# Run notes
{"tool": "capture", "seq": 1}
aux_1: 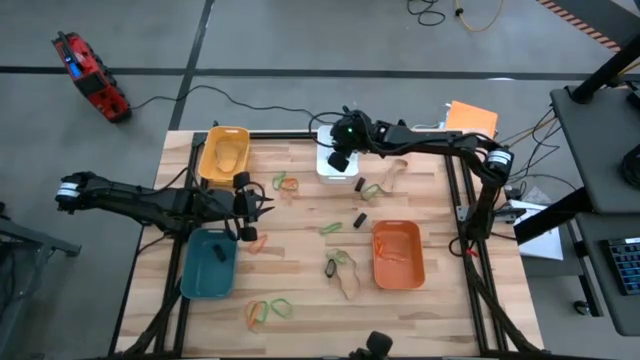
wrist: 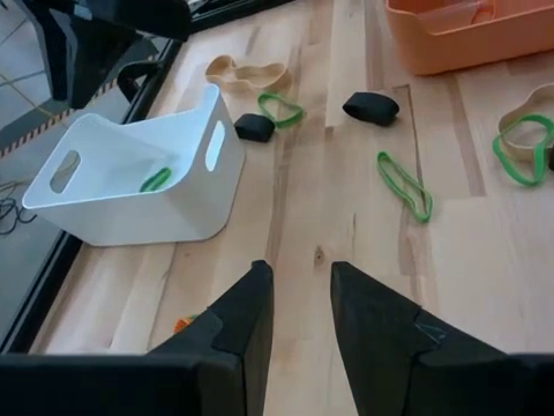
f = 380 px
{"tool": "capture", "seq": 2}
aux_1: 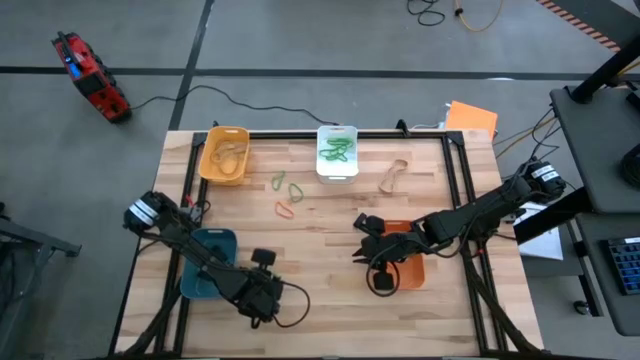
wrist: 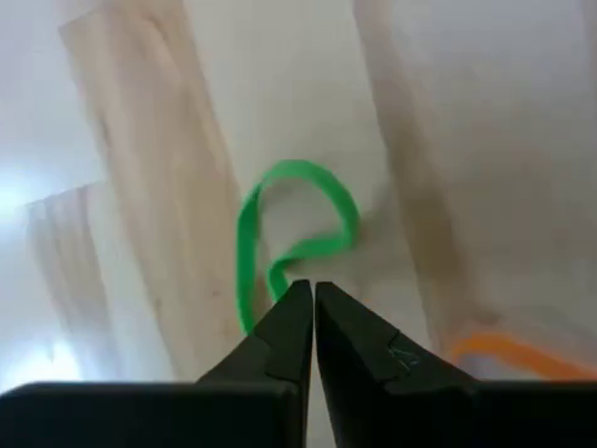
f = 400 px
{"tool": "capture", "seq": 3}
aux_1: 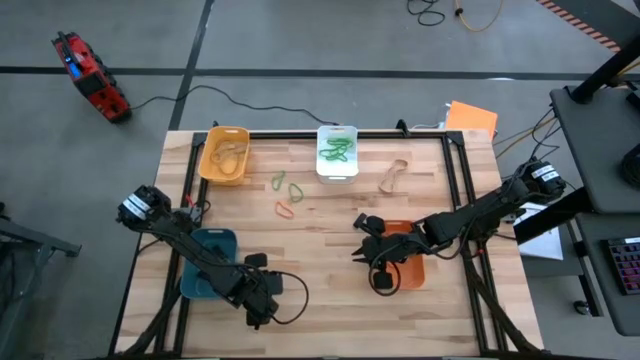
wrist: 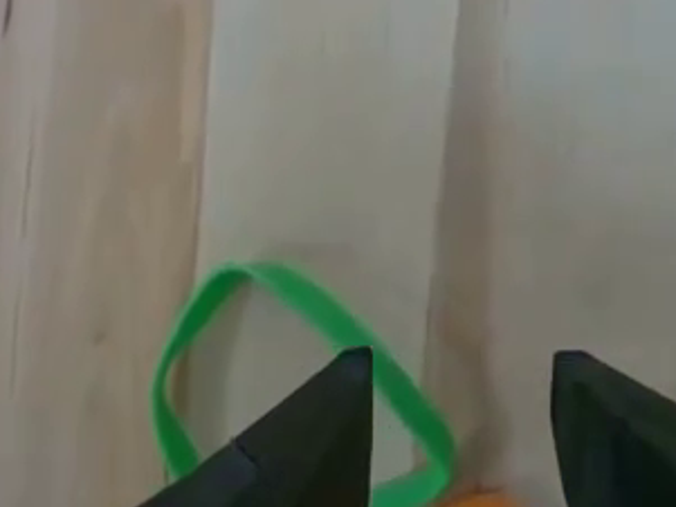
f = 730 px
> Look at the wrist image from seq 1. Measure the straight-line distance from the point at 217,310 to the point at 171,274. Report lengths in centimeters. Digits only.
28.5
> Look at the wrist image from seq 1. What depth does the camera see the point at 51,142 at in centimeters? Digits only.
256.3
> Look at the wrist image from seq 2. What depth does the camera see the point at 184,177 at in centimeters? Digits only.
12.1
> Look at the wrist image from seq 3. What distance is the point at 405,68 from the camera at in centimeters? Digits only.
12.9
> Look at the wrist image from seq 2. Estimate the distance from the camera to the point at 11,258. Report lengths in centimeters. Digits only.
14.6
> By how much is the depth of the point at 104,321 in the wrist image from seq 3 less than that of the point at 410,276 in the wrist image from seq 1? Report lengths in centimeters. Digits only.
12.4
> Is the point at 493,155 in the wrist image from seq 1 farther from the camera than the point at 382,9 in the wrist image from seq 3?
Yep.
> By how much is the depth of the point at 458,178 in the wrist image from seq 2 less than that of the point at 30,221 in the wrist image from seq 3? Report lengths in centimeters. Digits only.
3.8
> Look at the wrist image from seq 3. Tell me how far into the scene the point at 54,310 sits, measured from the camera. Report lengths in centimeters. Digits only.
14.2
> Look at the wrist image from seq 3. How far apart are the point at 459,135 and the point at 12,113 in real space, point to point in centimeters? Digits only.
8.3
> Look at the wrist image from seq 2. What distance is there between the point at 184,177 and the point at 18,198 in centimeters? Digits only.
6.9
